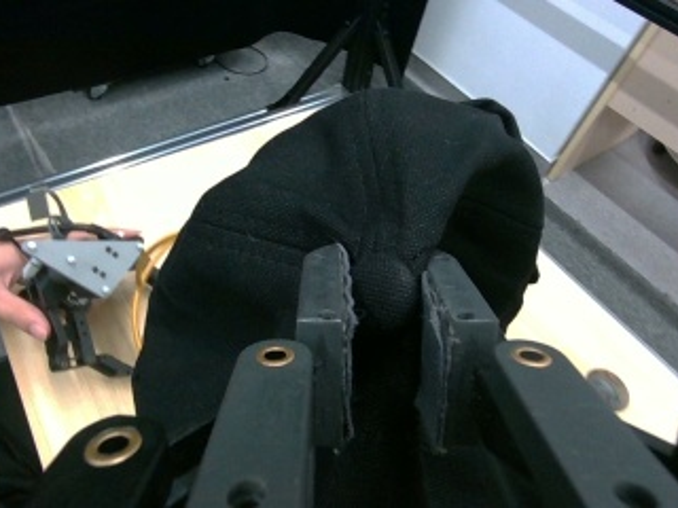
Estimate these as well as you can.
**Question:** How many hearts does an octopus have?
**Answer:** Three

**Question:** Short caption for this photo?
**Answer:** Gripper jaws around a black cap

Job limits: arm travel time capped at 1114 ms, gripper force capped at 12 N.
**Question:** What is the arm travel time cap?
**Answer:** 1114 ms

**Question:** From the camera, how far is the cap at x=354, y=200?
**Answer:** 0.13 m

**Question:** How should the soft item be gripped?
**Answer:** Gently, by a fold of its cloth

**Question:** The spot at pixel x=626, y=293 nearer to the lens than the spot at pixel x=94, y=187? Answer yes or no.
**Answer:** No

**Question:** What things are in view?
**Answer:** Black cap, gripper jaws, hand, metal device, yellow cable, table

